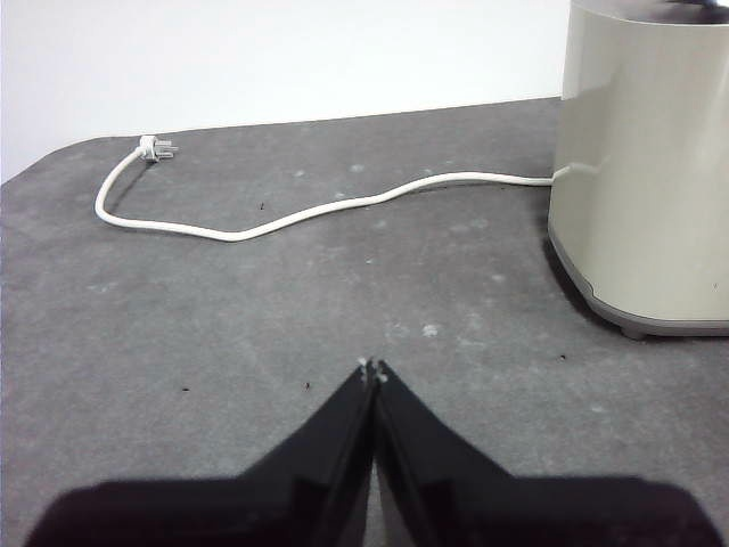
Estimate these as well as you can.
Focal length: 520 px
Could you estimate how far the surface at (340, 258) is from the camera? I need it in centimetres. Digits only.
41.5
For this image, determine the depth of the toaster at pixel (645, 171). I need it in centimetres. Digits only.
24.8
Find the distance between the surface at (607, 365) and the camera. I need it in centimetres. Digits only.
28.8
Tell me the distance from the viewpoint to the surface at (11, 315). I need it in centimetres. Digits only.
38.8
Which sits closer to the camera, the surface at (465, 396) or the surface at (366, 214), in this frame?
surface at (465, 396)
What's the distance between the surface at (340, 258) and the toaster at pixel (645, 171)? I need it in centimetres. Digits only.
23.1
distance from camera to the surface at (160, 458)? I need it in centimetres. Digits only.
26.4
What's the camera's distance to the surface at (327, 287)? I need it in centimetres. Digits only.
37.9
